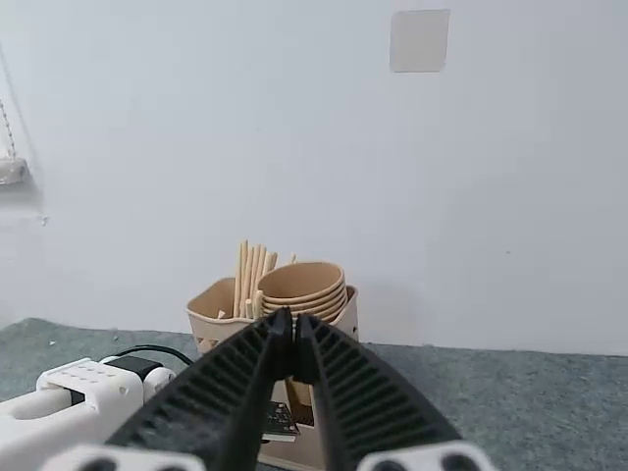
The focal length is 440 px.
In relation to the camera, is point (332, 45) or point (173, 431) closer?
point (173, 431)

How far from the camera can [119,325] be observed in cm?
69.8

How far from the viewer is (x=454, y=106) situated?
47.7 centimetres

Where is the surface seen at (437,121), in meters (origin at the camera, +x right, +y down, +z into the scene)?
(0.139, -0.121, 0.487)

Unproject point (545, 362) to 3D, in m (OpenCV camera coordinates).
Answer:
(0.255, 0.141, 0.485)

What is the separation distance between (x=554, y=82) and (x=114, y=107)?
20.03 inches

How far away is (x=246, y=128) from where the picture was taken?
1.781 feet

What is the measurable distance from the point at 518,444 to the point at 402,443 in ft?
1.228

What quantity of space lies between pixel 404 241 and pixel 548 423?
233 millimetres

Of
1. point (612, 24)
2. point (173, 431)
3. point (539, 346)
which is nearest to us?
point (173, 431)

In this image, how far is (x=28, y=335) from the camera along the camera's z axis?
0.712 metres

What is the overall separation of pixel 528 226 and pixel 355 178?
0.651ft

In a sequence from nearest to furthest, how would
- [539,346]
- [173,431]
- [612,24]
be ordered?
[173,431] < [612,24] < [539,346]

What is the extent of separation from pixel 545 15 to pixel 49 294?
0.763 metres

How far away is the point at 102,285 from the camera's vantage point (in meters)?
0.681

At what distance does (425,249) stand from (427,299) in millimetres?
65

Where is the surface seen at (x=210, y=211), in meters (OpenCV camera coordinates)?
(-0.132, -0.028, 0.596)

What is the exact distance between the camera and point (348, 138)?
51.9 centimetres

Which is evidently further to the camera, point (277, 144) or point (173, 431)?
point (277, 144)

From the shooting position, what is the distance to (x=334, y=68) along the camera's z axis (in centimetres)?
49.7

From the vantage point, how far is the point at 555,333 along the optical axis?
0.518m

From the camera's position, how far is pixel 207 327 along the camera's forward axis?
0.381 m
